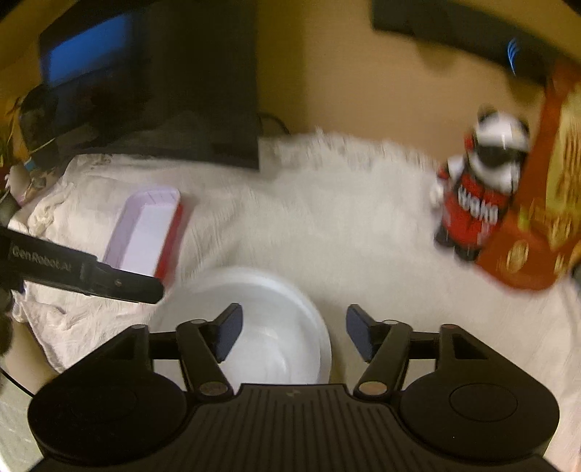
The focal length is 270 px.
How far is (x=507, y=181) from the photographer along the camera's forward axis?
0.817 ft

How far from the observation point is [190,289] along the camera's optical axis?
0.631 ft

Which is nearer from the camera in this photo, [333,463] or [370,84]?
[333,463]

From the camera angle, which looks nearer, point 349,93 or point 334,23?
point 334,23

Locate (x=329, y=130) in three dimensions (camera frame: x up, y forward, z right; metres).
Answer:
(0.202, 0.456, 0.064)

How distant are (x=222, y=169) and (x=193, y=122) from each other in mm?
95

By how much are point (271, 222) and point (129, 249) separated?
0.785 ft

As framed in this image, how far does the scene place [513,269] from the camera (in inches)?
12.35

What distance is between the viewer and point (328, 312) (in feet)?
1.116

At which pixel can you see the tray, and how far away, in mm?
[145, 229], 401 mm

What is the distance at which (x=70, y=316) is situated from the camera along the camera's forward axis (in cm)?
31.4

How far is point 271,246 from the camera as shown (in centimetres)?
41.4

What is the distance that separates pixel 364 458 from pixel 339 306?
318 millimetres

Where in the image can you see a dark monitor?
(153, 80)

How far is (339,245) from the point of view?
1.355 feet

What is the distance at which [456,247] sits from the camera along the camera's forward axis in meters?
0.390

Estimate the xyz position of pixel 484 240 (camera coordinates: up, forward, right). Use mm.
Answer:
(3, 329, 282)

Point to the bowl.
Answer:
(261,327)

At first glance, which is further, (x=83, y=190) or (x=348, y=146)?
(x=83, y=190)

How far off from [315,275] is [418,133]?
0.286m
